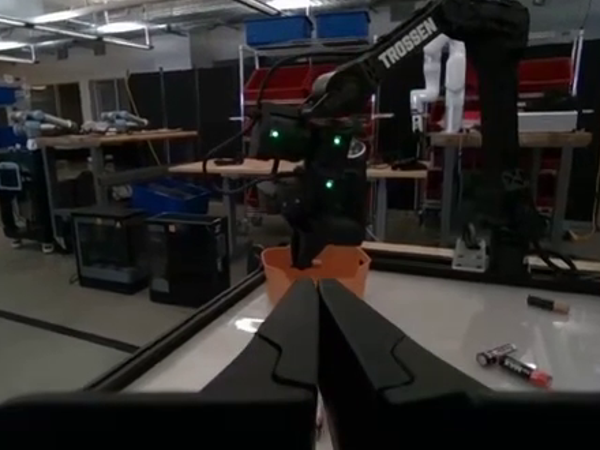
In camera coordinates, the point at (141,242) has a depth of 2.88 metres.
In camera coordinates, the point at (584,243) has a depth of 3.21 metres.
In camera coordinates, the point at (476,3) has a depth of 0.59 metres.
In camera coordinates, the point at (276,285) has a depth of 0.62 metres.
In camera coordinates, the point at (287,124) has a depth of 0.55 metres.
